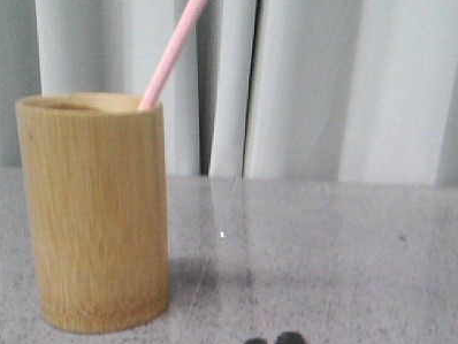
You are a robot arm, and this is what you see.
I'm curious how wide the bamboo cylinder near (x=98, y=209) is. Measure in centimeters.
7.5 centimeters
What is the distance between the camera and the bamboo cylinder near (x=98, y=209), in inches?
12.2 inches
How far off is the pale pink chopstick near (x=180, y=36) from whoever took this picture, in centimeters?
30.6 centimeters
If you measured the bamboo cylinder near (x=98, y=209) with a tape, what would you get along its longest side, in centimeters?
15.0 centimeters
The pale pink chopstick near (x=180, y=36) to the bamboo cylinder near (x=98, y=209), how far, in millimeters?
104 millimeters
